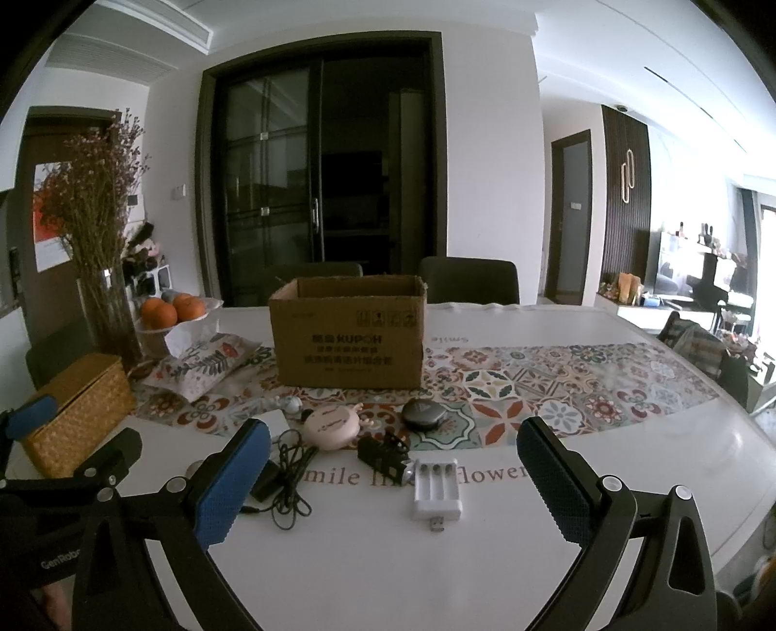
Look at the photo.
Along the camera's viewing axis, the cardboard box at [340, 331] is 42.2 cm out.
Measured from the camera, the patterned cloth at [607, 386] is 43.8 cm away.
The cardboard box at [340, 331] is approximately 22.5 cm in width.
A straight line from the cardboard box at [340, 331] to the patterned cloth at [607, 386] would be 47.7 cm long.
